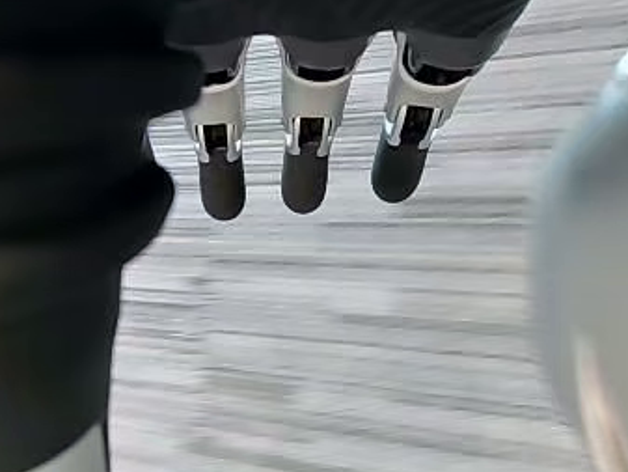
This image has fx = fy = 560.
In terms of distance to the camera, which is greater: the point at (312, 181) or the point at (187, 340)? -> the point at (187, 340)
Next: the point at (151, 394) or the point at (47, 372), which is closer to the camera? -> the point at (47, 372)
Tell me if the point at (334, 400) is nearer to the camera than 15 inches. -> no
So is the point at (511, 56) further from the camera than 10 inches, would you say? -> yes
